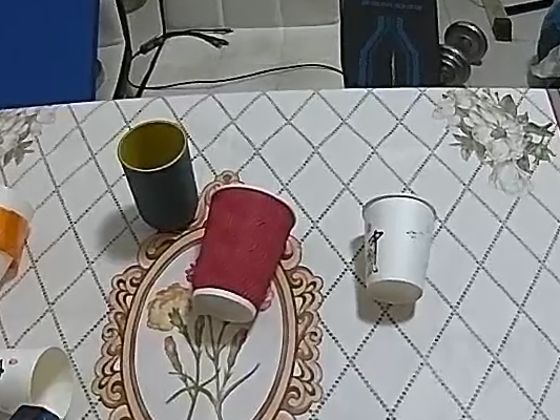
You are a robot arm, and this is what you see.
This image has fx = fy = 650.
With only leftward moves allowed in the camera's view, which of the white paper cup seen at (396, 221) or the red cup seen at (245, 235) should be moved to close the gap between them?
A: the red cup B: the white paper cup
B

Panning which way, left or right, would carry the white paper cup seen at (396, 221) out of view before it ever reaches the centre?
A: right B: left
B

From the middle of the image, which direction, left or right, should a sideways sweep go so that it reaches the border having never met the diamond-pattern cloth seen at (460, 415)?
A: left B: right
A

